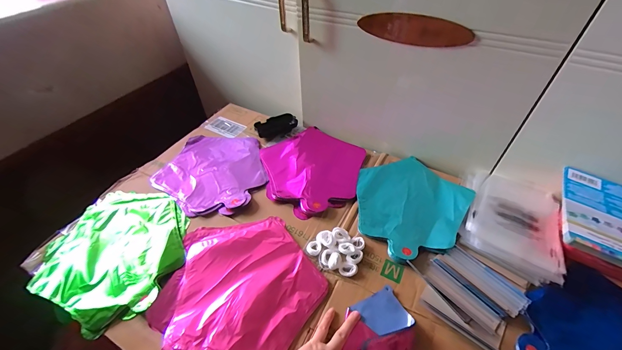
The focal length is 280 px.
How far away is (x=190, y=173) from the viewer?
64.1cm

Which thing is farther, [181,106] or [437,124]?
[181,106]

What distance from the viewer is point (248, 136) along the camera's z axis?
75.3 centimetres

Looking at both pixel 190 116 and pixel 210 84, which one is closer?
pixel 210 84

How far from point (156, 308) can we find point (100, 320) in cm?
8.6

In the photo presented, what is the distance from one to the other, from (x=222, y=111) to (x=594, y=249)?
0.840 meters

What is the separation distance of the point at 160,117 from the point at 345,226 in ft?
3.227

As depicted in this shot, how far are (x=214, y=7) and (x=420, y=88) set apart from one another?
84.1cm

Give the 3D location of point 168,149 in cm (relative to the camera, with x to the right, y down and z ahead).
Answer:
(-35.7, -6.3, 71.4)

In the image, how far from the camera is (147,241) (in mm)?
517

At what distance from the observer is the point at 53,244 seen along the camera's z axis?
53.3cm

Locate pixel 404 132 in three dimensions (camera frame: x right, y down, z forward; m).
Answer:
(0.224, -0.102, 0.677)

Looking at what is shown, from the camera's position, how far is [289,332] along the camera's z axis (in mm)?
416

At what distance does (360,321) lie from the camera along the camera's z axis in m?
0.432

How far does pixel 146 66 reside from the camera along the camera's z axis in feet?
3.932

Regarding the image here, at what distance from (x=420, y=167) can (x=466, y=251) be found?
0.217 metres

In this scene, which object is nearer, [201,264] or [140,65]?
[201,264]

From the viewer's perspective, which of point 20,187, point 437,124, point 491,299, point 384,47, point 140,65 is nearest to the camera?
point 491,299

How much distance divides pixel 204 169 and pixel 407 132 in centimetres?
48.3

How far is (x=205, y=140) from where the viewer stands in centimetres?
73.1

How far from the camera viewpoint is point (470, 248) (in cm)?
49.6

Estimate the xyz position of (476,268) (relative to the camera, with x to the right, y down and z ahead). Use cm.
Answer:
(27.0, 15.3, 46.3)

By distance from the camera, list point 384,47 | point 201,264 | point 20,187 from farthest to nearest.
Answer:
point 20,187 → point 384,47 → point 201,264
